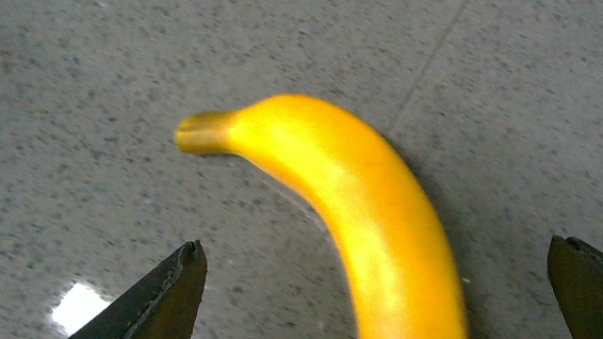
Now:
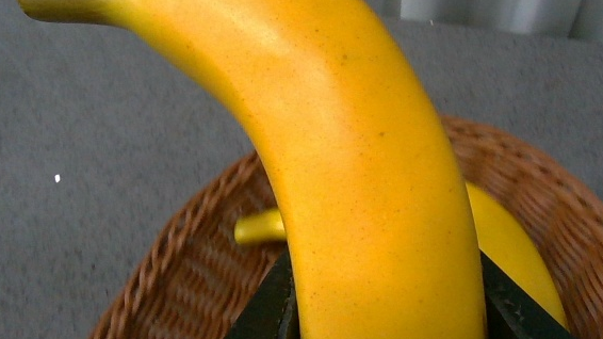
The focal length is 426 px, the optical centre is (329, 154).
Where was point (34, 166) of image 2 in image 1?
[73, 204]
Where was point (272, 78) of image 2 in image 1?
moved
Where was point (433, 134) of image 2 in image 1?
moved
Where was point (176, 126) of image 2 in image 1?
hidden
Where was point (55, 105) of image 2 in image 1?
[109, 42]
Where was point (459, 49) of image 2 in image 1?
out of view
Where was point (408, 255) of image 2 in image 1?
moved
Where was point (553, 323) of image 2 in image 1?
on the gripper
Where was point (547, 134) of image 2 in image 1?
out of view
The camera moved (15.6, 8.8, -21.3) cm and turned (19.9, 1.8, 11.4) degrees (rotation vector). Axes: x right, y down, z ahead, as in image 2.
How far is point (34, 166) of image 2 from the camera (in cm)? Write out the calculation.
Same point in image 1: (73, 204)
Lens distortion: small
Without the rotation = (73, 204) rotated by (-19.9, -1.8, -11.4) degrees = (51, 432)
Parallax in y = 432 - 166 = 266 px
Pixels from centre = 432 - 154 = 278 px
Depth = (focal length × move down - pixels from centre × move ahead) / parallax = (426 × 8.8 - 278 × (-21.3)) / 266 = (3748.8 - (-5921.4)) / 266 = 9670.2 / 266 = 36.4 cm
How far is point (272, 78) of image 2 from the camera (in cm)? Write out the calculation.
Same point in image 1: it moved, so can't triangulate
Depth ≈ 7.1 cm
